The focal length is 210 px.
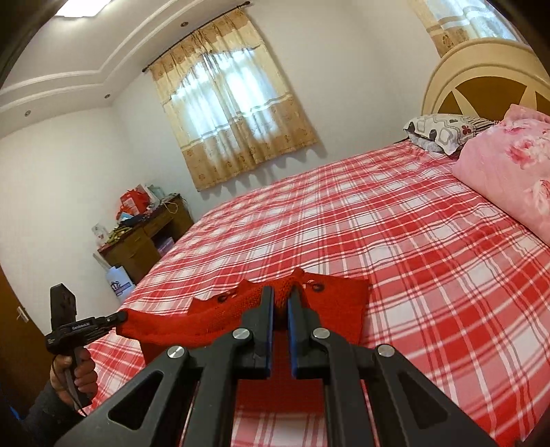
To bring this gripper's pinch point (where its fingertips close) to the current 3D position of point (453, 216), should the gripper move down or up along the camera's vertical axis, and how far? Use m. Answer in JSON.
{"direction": "up", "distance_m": 0.084}

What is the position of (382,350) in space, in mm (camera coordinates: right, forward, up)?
(40, 65, -44)

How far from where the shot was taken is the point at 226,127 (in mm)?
1958

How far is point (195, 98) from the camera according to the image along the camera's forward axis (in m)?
1.829

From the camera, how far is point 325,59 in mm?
1482

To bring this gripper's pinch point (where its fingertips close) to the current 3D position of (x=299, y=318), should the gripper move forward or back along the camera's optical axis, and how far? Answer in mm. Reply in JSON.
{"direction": "back", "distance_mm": 39}

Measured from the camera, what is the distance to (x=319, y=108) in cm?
176.6

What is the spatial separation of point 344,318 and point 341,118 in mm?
2034

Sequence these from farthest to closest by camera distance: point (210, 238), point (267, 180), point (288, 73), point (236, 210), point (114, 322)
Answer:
point (267, 180)
point (288, 73)
point (236, 210)
point (210, 238)
point (114, 322)

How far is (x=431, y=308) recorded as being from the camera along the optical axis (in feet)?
0.789

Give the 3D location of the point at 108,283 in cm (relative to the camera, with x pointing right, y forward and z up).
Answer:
(-179.1, 165.3, -49.5)

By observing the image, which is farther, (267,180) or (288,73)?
(267,180)

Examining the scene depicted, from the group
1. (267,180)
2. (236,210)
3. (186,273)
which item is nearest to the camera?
(186,273)

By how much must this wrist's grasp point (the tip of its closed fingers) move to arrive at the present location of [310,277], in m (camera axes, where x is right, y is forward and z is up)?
(0.068, 0.301, -0.050)

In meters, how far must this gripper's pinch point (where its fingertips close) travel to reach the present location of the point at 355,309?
0.239

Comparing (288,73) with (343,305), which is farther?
(288,73)

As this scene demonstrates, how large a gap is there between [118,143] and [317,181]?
2.776m

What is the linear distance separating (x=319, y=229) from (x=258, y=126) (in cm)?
174.7

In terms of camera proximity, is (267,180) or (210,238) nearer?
(210,238)

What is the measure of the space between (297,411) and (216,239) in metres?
0.797

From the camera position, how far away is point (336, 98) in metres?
1.684

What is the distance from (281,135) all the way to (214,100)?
83.6 cm

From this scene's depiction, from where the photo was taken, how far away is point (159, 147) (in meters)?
2.186

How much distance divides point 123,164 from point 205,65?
163.4cm

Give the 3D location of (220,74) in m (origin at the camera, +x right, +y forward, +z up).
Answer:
(-0.601, 1.661, 1.708)

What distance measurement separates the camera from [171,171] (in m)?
2.330

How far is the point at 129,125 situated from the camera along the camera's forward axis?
2059mm
